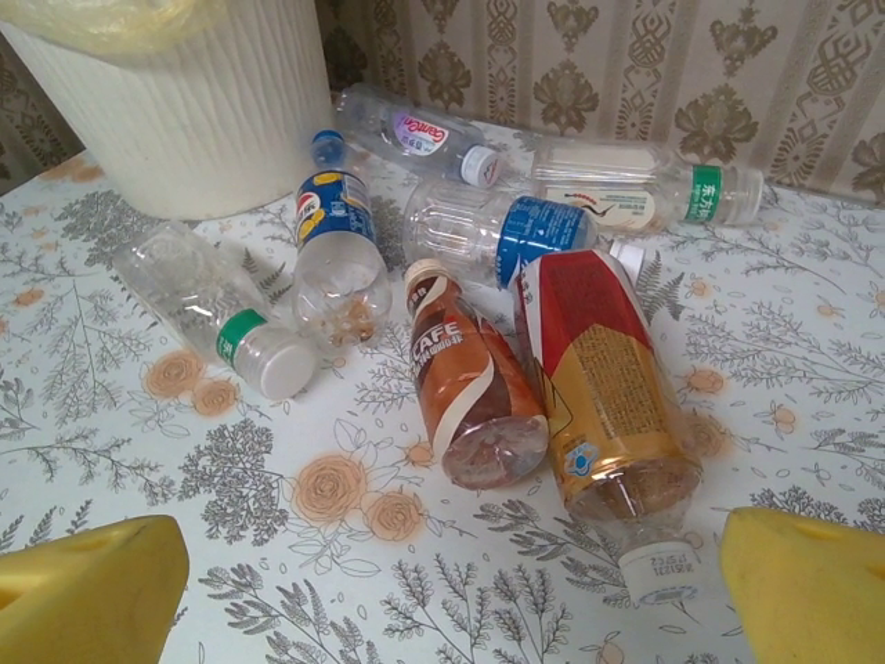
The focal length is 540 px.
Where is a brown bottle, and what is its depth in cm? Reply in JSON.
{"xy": [480, 408], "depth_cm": 24.9}
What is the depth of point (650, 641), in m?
0.236
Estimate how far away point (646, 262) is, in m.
0.398
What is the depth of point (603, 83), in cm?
50.2
